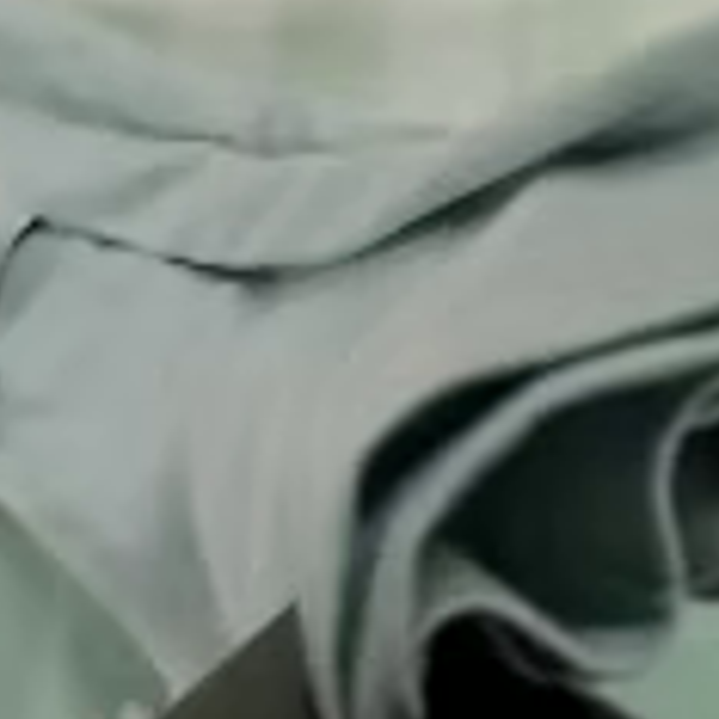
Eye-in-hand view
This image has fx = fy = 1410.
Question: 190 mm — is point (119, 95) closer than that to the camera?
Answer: no

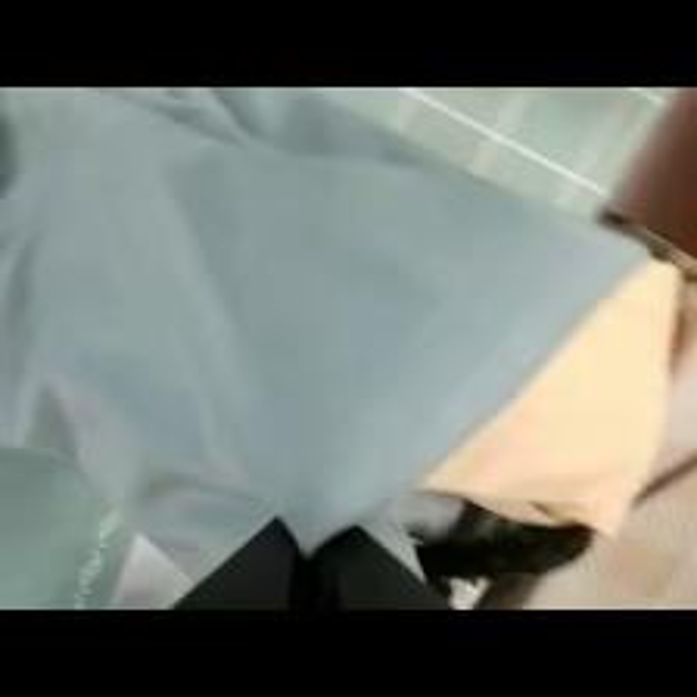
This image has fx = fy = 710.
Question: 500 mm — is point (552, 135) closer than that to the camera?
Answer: yes

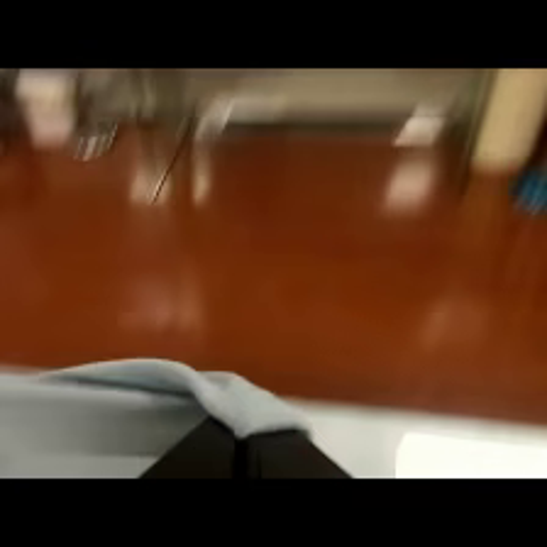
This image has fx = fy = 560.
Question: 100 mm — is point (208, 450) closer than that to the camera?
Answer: no

